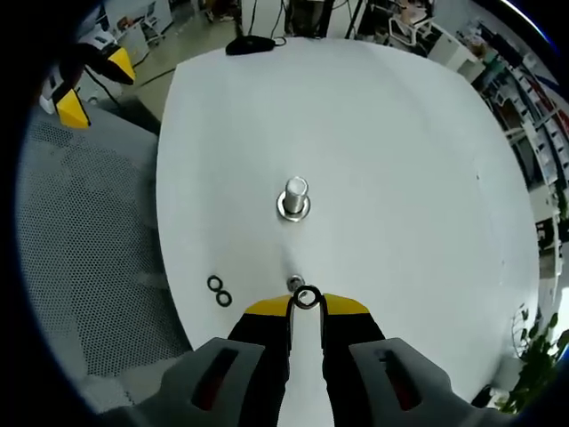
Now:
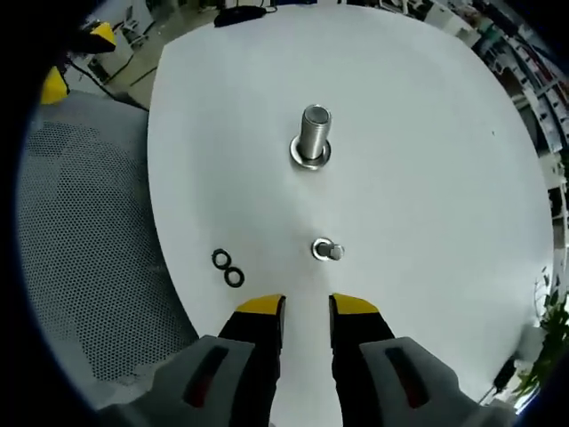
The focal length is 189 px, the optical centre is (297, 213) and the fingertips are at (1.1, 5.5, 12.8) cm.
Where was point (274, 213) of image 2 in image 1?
[260, 251]
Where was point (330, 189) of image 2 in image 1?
[308, 237]
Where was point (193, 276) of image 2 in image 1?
[190, 293]
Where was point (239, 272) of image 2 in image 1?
[228, 295]
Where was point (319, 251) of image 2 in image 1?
[293, 286]
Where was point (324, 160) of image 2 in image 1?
[304, 213]
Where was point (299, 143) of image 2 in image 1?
[284, 199]
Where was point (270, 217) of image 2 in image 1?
[257, 254]
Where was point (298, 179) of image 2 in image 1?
[281, 227]
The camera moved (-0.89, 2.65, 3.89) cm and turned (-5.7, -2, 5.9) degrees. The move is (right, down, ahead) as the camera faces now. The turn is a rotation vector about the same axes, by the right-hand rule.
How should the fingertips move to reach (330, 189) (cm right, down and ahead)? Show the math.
Same point in image 1: (308, 237)
Lens distortion: small
Without the rotation = (308, 237) rotated by (5.7, 2, -5.9) degrees = (316, 217)
Disparity in y = 217 − 189 = 28 px
Pixels from centre = 217 − 213 = 4 px
Depth = (focal length × move down − pixels from centre × move ahead) ÷ disparity = (189 × 2.65 − 4 × 3.89) ÷ 28 = (500.85 − 15.56) ÷ 28 = 485.29 ÷ 28 = 17.3 cm
Right of the camera = (x − centre x) × depth ÷ focal length = (330 − 297) × 17.3 ÷ 189 = 3.0 cm
Down from the camera = (y − centre y) × depth ÷ focal length = (189 − 213) × 17.3 ÷ 189 = -2.2 cm
Offset = (right, down, depth) − fingertips = (3.0, -2.2, 17.3) − (1.1, 5.5, 12.8) = (1.9, -7.7, 4.5) cm
Would the fingertips close on that exact spot? no
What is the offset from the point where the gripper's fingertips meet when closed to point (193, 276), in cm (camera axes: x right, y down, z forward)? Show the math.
Same point in image 1: (190, 293)
Lens distortion: too large to triangulate
Depth ≈ 15.9 cm
Right of the camera ≈ -10.3 cm
Down from the camera ≈ 6.2 cm
Offset = (right, down, depth) − fingertips = (-10.3, 6.2, 15.9) − (1.1, 5.5, 12.8) = (-11.4, 0.7, 3.1) cm
Would the fingertips close on that exact spot? no
